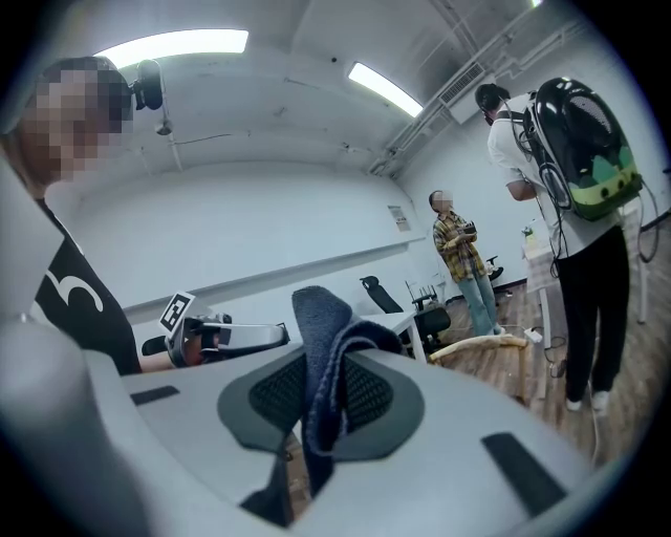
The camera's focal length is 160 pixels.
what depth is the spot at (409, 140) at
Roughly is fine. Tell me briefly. About 2.3 m.
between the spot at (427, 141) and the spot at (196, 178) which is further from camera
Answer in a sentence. The spot at (427, 141) lies farther out.
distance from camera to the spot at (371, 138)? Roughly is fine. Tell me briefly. Depth: 2.3 m.
